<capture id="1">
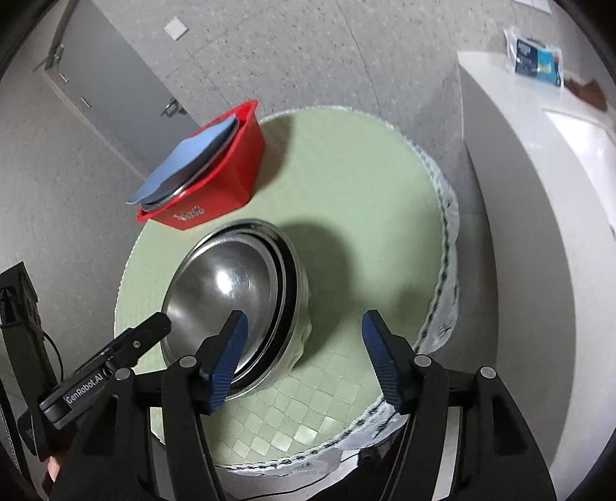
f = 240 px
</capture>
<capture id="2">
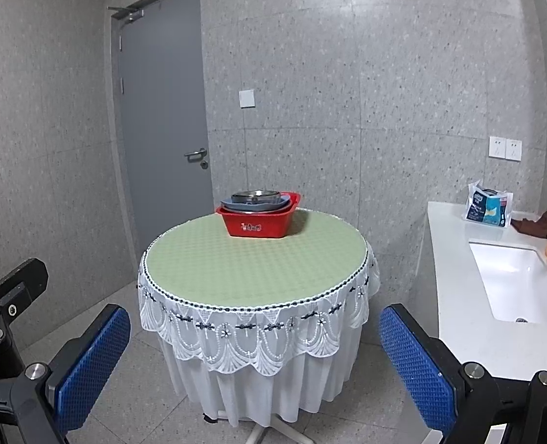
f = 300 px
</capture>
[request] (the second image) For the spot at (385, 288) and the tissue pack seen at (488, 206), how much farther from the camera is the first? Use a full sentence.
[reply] The depth of the spot at (385, 288) exceeds that of the tissue pack seen at (488, 206) by 17.9 inches.
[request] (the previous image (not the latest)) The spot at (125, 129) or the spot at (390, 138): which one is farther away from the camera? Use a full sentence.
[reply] Given the spot at (125, 129) and the spot at (390, 138), the farther one from the lens is the spot at (125, 129).
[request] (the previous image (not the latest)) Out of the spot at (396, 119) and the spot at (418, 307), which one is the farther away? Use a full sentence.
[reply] Of the spot at (396, 119) and the spot at (418, 307), the more distant from the viewpoint is the spot at (396, 119).
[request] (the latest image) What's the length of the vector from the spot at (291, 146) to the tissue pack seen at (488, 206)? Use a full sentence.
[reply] The actual distance between the spot at (291, 146) and the tissue pack seen at (488, 206) is close to 38.2 inches.
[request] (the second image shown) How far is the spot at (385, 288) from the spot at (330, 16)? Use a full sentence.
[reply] Between the spot at (385, 288) and the spot at (330, 16), the distance is 54.6 inches.
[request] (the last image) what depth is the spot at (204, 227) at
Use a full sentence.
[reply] The picture puts the spot at (204, 227) at a depth of 36.1 inches.
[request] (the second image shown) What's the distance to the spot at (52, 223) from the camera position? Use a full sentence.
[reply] Relative to the camera, the spot at (52, 223) sits at a depth of 63.3 inches.
